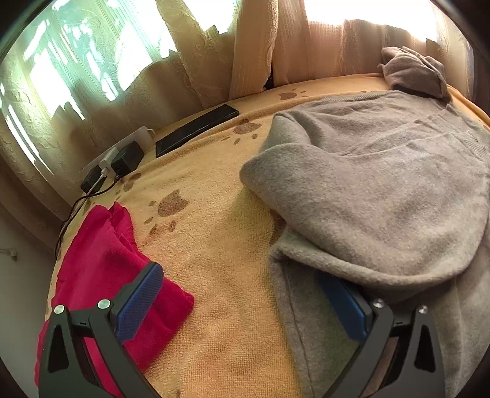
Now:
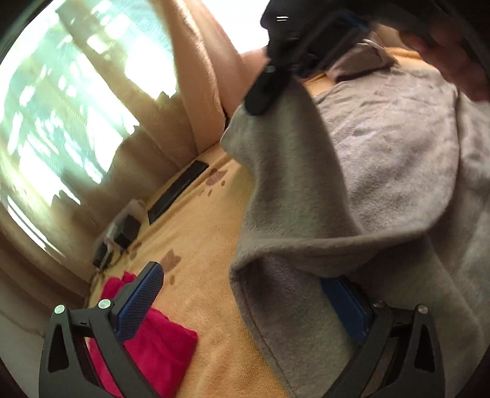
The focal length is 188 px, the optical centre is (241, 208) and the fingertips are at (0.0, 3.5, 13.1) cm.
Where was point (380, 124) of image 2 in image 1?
[432, 149]
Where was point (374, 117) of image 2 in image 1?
[427, 139]
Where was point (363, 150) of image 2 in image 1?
[418, 167]
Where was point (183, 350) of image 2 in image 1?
[174, 314]
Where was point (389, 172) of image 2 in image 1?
[437, 198]
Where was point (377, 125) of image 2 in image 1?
[430, 149]
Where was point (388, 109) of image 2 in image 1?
[440, 139]
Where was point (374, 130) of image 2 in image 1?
[427, 152]
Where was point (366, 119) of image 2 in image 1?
[419, 137]
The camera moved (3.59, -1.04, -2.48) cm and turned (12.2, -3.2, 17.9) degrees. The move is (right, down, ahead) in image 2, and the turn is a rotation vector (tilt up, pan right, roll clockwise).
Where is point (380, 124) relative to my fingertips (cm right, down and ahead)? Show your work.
In image 1: (432, 149)
Lens distortion: too large to triangulate
Depth ≈ 14.3 cm
Right of the camera ≈ 14.7 cm
Down from the camera ≈ -8.8 cm
From the fingertips = (right, down, depth) - fingertips = (14.7, -8.8, 14.3) - (0.0, 3.5, 13.1) = (14.7, -12.3, 1.2) cm
Would closing now pinch that exact spot? no
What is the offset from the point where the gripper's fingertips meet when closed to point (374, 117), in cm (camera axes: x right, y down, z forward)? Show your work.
In image 1: (427, 139)
Lens distortion: too large to triangulate
Depth ≈ 15.5 cm
Right of the camera ≈ 15.1 cm
Down from the camera ≈ -10.3 cm
From the fingertips = (right, down, depth) - fingertips = (15.1, -10.3, 15.5) - (0.0, 3.5, 13.1) = (15.1, -13.8, 2.4) cm
Would closing now pinch that exact spot? no
